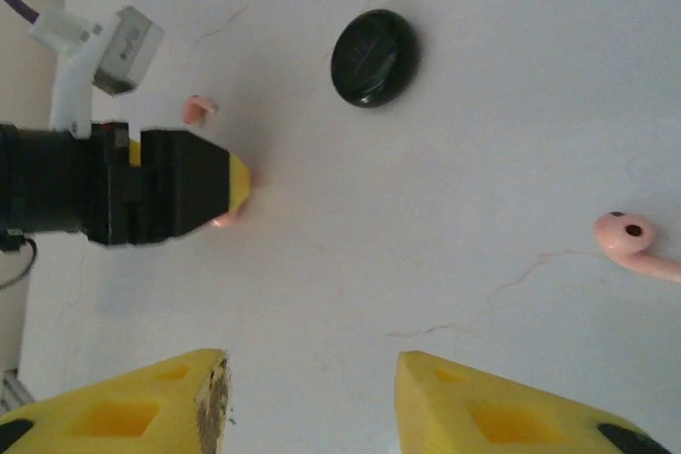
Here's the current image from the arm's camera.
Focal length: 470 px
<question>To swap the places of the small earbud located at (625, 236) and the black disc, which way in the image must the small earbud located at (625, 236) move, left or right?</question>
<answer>Left.</answer>
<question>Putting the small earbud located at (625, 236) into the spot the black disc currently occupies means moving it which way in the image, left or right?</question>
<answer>Left.</answer>
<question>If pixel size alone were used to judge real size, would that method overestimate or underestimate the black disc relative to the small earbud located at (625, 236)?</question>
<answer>Underestimate.</answer>
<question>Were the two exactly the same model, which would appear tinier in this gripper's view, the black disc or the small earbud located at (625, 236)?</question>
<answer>The black disc.</answer>
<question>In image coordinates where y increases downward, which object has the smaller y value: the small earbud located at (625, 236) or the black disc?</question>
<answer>The black disc.</answer>
